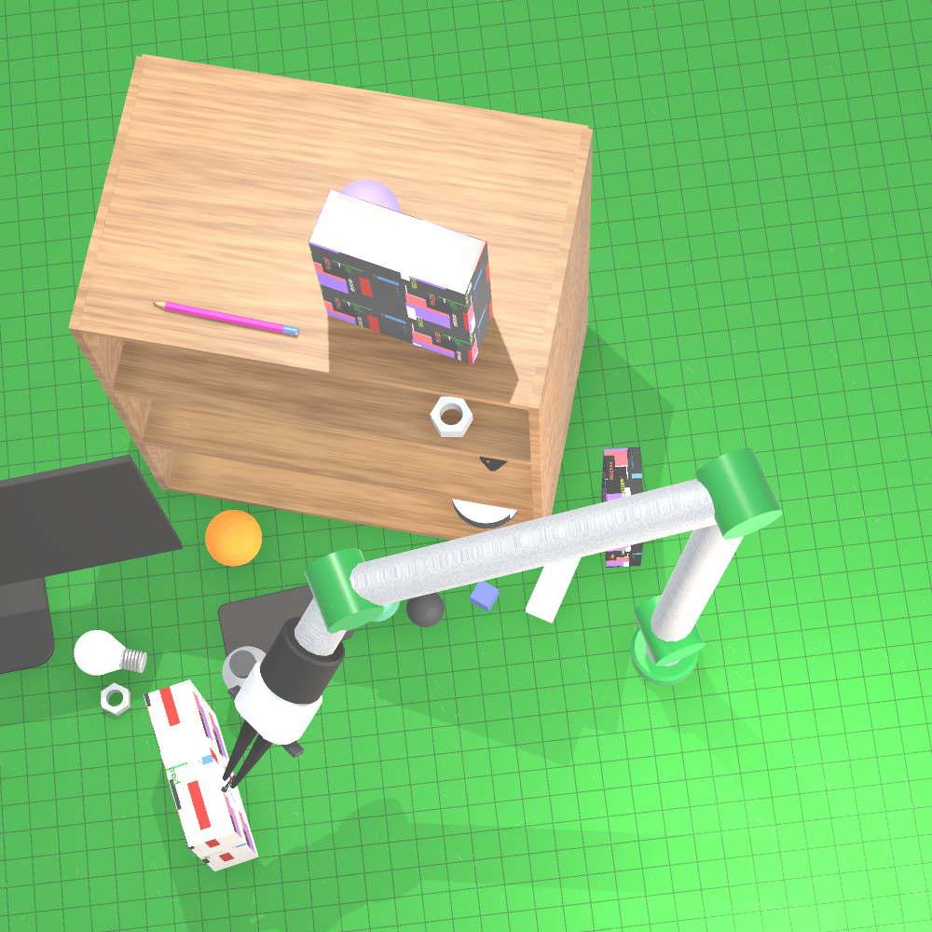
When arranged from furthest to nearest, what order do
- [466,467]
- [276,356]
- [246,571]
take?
1. [246,571]
2. [466,467]
3. [276,356]

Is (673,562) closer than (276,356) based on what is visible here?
No

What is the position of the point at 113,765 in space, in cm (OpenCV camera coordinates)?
(-41.6, 35.3, 287.9)

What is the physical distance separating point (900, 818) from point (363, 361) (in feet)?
2.95

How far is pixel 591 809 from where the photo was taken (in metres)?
2.84

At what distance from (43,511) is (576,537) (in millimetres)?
622

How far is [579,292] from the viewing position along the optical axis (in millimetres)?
2713

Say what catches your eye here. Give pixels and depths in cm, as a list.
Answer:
- block (484,596): 289.4 cm
- pencil (228,318): 240.5 cm

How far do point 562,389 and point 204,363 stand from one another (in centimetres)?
40.3

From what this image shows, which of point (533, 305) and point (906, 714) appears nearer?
point (533, 305)

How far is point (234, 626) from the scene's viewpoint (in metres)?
2.91

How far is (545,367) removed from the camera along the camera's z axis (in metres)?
2.38

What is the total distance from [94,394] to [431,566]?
0.77 metres

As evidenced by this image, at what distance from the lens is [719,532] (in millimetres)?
2342

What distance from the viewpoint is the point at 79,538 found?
2.73m

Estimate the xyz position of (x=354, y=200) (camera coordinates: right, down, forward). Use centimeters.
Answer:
(-10.2, -24.3, 223.4)

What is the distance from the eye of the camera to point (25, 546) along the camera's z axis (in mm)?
2720

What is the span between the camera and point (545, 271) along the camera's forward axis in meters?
2.41
